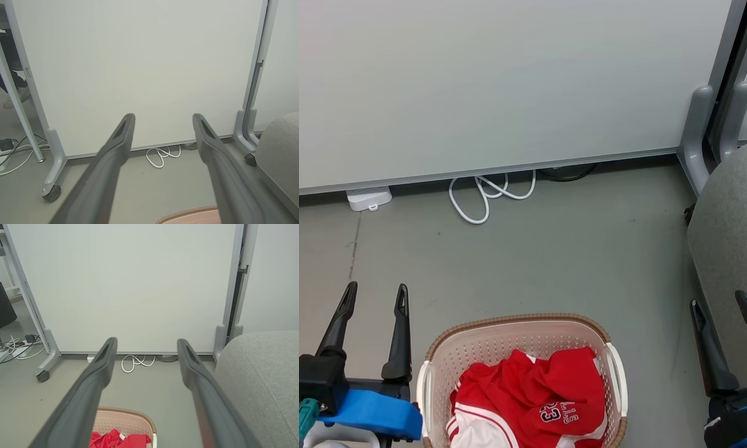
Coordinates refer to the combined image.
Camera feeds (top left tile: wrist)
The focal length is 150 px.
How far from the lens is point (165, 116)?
2.482 ft

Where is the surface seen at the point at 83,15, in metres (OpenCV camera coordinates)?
(-0.234, -0.346, 0.554)

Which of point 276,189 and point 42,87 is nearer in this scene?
point 276,189

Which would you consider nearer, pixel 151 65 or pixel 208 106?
pixel 151 65

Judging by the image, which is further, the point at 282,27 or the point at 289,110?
the point at 289,110

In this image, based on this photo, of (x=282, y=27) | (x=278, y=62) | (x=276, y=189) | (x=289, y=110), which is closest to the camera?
(x=276, y=189)

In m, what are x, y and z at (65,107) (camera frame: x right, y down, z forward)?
(-0.361, -0.019, 0.697)

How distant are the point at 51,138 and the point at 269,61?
43.51 inches

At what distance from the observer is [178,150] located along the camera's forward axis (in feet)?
2.901

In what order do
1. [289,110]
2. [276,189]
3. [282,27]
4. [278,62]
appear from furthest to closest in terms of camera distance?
1. [289,110]
2. [278,62]
3. [282,27]
4. [276,189]

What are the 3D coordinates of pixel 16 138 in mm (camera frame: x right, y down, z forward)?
(-925, 182, 1145)

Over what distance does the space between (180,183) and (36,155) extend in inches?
30.79

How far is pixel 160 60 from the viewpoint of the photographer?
64.0cm

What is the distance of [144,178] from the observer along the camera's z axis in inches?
28.86

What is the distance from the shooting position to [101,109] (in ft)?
2.341

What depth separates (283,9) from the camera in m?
0.572

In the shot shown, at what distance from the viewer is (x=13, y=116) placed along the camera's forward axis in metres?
1.531

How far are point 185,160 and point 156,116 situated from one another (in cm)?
29.2

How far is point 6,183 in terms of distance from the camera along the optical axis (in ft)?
2.548

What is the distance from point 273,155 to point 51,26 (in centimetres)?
92.7

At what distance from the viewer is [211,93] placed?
0.726 metres

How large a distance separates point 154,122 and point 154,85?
194 mm

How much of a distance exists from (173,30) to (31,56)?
0.552m
